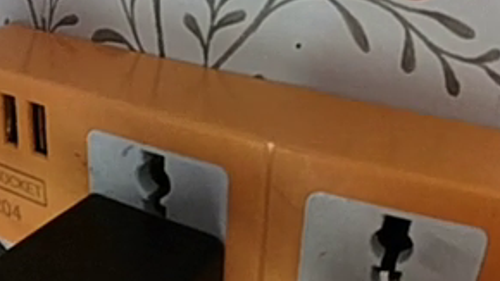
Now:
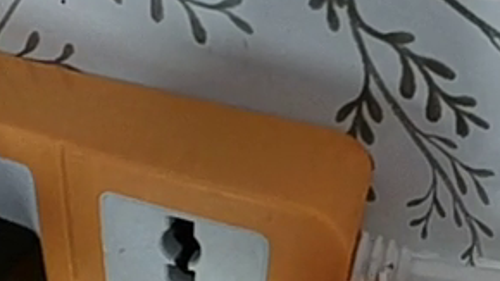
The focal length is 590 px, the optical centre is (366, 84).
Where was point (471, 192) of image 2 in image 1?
out of view
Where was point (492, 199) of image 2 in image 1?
out of view
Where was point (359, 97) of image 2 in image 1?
out of view
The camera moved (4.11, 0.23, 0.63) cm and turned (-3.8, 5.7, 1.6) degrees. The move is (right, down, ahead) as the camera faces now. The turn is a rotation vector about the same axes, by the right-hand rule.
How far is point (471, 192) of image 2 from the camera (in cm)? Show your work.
Match in image 1: out of view, so can't triangulate
Estimated depth ~ 12.5 cm
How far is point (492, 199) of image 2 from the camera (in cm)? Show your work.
Match in image 1: out of view, so can't triangulate
Estimated depth ~ 12.5 cm
